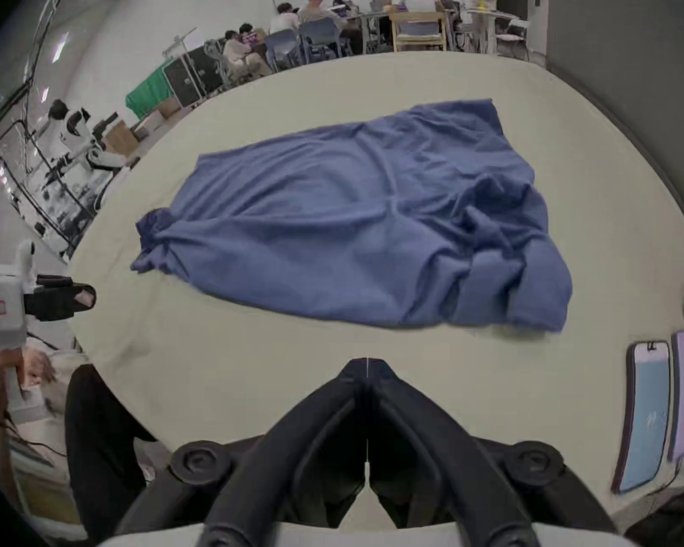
Question: Which one is farther, camera-wise: the spot at (414,330) or the spot at (468,409)?
Answer: spot at (414,330)

Question: What's the range from the camera to the spot at (171,245)? Answer in mm. Just the number.
Answer: 349

Question: How far back from the lens is the spot at (220,274)? Answer in mm. Just the number.
Answer: 289

Question: Checking: how far is the spot at (489,395) from my camera right now? Answer in mm. Just the number.
Answer: 156

Question: For this image, determine the depth of the spot at (424,289). Answer in mm. Just the number.
Answer: 215

Question: From this vantage point, how far off is the spot at (570,310)? Answer in mm. Just the number.
Answer: 162

Question: How far do you reckon the spot at (414,330) is from the spot at (220,274)? Answer in mm. Just the number.
Answer: 240

